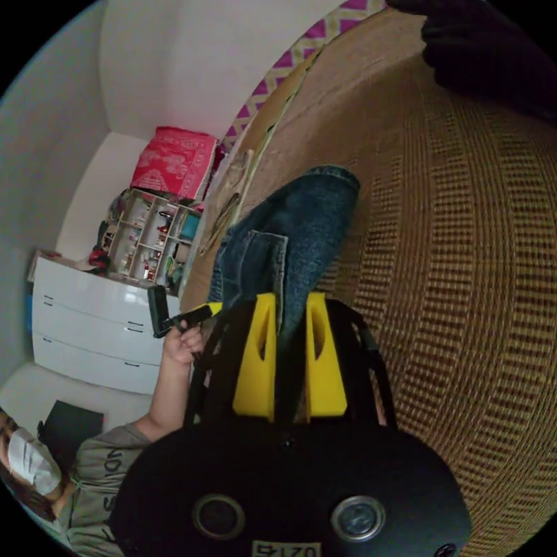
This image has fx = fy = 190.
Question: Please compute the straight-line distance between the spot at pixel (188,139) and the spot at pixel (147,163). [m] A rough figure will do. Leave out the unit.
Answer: 0.8

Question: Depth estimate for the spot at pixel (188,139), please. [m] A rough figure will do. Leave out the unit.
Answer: 2.7

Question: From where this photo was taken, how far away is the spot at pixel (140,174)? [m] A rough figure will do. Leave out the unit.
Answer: 2.6

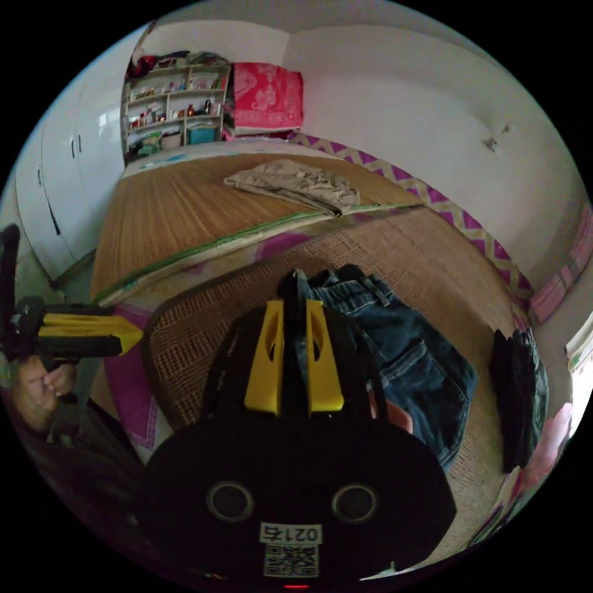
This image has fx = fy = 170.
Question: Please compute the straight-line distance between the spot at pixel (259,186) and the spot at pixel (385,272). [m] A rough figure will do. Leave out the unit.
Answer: 0.6

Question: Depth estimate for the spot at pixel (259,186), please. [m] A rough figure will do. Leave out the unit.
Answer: 0.6

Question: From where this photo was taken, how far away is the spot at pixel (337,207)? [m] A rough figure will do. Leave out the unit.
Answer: 0.6

